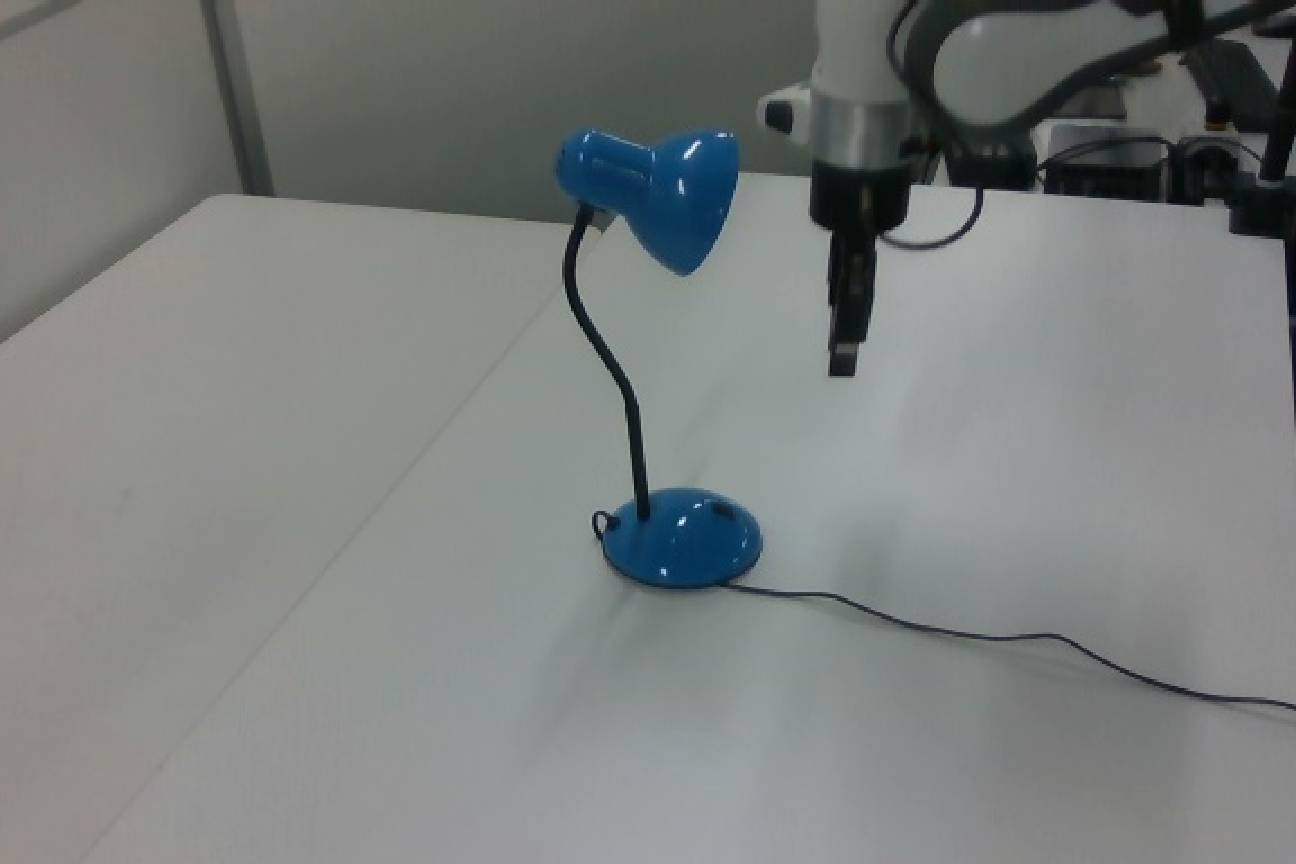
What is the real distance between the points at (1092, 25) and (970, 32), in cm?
7.0
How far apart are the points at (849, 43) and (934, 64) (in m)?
0.108
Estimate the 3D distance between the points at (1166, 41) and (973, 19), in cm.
11.3
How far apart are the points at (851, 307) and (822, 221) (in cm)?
6.8
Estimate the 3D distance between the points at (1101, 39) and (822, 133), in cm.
22.0
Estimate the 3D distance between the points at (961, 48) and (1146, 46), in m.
0.106
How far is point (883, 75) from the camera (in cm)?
94.9
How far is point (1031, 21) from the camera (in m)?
0.822
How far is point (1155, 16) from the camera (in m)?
0.807
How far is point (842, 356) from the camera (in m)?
1.091
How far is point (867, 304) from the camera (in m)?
1.029
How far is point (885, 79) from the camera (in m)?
0.951
